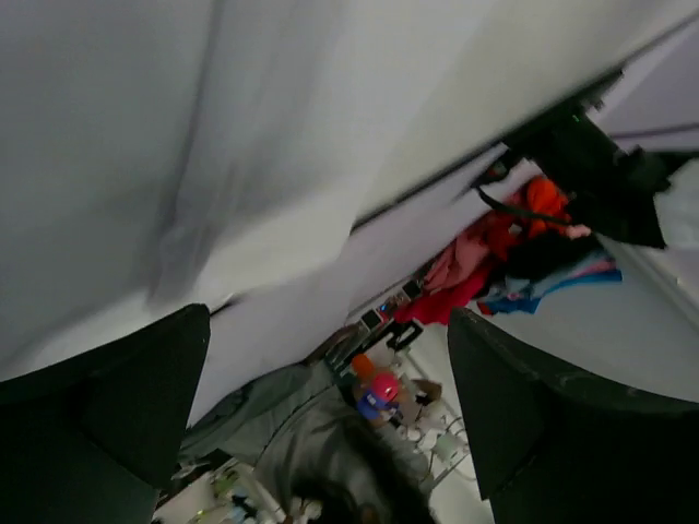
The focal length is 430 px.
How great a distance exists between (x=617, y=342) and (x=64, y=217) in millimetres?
1222

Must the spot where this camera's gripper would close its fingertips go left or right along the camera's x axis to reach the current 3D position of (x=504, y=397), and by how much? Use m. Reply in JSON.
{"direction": "right", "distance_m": 0.042}

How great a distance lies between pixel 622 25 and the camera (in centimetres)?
31.3

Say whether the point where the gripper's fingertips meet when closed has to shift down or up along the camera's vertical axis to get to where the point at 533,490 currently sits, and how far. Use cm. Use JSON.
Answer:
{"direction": "down", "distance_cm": 2.6}

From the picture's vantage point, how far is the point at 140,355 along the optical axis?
10.1 cm

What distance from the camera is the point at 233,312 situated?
0.274 meters

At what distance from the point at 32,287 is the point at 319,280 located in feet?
0.779

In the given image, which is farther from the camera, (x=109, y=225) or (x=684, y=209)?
(x=684, y=209)

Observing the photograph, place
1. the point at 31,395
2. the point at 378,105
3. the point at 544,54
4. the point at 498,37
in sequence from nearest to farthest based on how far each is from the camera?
the point at 31,395
the point at 378,105
the point at 498,37
the point at 544,54

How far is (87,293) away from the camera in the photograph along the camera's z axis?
6.06 inches

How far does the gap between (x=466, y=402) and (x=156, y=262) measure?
0.124m

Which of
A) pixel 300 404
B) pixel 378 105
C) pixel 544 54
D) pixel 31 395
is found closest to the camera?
pixel 31 395

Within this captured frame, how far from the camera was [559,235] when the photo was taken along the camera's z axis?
2.441ft

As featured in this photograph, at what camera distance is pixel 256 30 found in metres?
0.106

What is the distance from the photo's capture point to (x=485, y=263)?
832mm

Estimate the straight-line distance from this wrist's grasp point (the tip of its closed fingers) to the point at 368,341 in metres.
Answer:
0.758

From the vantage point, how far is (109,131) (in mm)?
103

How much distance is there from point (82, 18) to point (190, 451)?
0.662m

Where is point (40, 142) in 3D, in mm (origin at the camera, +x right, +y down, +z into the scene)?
(-66, -27, 93)

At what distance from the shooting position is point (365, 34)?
134 millimetres

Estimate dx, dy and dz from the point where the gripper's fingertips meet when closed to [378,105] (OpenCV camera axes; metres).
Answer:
(0.021, -0.084, 0.029)

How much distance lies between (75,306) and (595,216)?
41.8 centimetres

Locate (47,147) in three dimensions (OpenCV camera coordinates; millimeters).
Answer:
(-66, -27, 95)

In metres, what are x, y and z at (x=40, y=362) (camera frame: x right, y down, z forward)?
(-0.122, 0.039, 0.172)

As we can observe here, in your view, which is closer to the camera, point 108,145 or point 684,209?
point 108,145

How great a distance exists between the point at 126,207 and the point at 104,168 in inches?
0.80

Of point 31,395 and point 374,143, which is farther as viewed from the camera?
point 374,143
